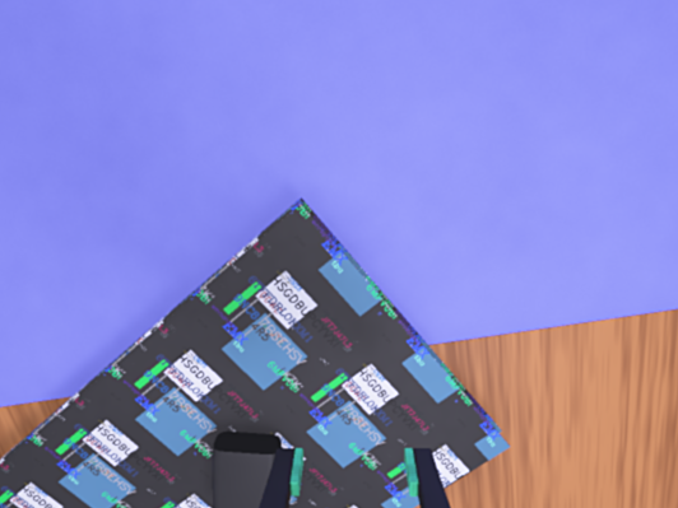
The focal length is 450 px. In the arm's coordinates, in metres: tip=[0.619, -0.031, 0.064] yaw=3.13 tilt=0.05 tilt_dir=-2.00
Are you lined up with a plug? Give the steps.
Plug: at (240, 478)
Going straight down, the gripper lands at: (350, 384)
Gap right in the picture ≈ -0.046 m
Gap up in the picture ≈ -0.035 m
Picture right, in the arm's axes = (cos(yaw), sin(yaw)) = (cos(3.13), sin(3.13)) = (-1.000, 0.012)
Picture up, in the arm's axes = (-sin(yaw), cos(yaw)) = (-0.012, -1.000)
Move = gap right × picture right + gap up × picture up = -0.046 × (-1.000, 0.012) + (-0.035) × (-0.012, -1.000) = (0.046, 0.034) m
Goal = tip + move = (0.619, -0.031) + (0.046, 0.034) = (0.665, 0.003) m
Length of the move = √(0.046² + 0.034²) = 0.057 m
Lined up (within 0.02 m)? 0.057 ≥ 0.02, so no
